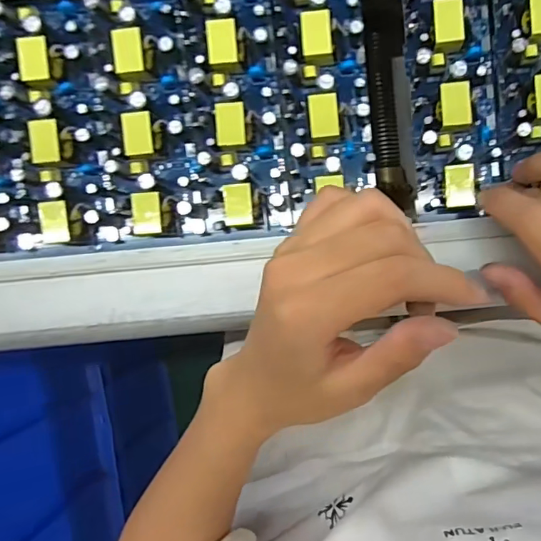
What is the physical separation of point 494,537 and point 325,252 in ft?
0.595

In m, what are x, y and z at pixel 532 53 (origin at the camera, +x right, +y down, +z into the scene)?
(0.140, -0.115, 0.246)

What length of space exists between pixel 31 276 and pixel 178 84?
133 mm

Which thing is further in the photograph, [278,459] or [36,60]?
[278,459]

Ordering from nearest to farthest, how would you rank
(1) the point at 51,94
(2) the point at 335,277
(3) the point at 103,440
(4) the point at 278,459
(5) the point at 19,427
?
(2) the point at 335,277, (1) the point at 51,94, (4) the point at 278,459, (5) the point at 19,427, (3) the point at 103,440

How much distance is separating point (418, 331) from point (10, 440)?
56.4cm

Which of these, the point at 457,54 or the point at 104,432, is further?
the point at 104,432

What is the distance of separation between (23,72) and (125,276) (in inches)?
4.57

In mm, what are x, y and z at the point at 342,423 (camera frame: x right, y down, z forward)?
(60, 124, 380)

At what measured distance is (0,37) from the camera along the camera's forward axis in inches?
11.46

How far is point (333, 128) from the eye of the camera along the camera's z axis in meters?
0.258

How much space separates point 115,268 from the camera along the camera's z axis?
0.929 ft

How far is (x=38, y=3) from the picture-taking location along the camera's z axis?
29.1 cm

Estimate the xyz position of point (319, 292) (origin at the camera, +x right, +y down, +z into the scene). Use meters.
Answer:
(0.019, 0.008, 0.171)

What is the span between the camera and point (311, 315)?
16.8 centimetres

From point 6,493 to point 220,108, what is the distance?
506mm

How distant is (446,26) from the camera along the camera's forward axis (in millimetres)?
246

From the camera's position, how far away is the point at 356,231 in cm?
18.2

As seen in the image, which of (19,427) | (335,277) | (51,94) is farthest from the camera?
(19,427)

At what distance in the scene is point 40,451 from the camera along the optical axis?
0.628 m

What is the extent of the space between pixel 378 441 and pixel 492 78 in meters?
0.261

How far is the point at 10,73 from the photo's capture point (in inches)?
11.33

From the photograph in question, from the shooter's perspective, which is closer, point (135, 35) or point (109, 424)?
point (135, 35)
